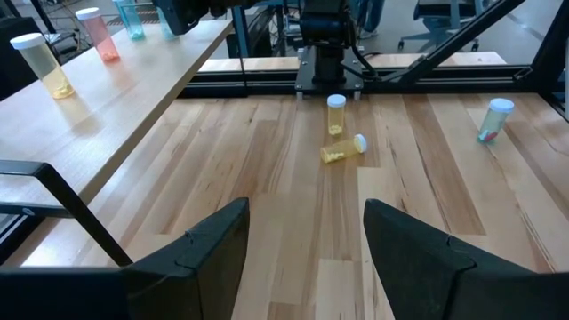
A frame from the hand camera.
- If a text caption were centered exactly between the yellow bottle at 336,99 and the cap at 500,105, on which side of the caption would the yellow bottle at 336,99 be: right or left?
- left
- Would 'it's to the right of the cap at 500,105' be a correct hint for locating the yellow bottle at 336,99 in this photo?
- no
